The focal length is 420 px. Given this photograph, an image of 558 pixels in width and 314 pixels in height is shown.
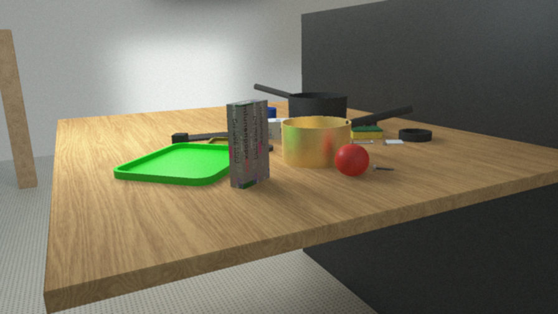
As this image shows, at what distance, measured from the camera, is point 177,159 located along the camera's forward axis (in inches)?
41.33

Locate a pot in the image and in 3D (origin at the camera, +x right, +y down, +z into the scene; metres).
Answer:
(324, 140), at (0.102, -0.037, 0.940)

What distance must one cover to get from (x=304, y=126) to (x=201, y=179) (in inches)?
14.06

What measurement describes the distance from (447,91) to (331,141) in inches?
25.51

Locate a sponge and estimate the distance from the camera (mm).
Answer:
(366, 133), 1247 mm

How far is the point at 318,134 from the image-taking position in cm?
93.5

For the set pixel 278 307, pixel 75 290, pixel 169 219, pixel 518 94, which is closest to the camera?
pixel 75 290

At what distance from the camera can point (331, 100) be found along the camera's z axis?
1.314 metres

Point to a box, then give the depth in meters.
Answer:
(248, 142), 0.817 meters

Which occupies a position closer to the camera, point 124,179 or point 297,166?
point 124,179

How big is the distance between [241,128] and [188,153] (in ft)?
1.186

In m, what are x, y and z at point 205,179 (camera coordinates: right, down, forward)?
(-0.150, 0.045, 0.853)

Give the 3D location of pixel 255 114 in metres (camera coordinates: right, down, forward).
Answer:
(-0.046, -0.085, 0.827)

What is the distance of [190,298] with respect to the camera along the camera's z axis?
2038 mm

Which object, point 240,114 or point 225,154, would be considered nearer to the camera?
point 240,114

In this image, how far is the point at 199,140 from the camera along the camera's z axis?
50.11 inches

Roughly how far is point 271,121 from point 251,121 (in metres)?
0.455

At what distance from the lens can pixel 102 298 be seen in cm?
51.7

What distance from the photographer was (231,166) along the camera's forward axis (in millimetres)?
829

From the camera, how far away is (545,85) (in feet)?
3.600

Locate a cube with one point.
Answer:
(180, 137)
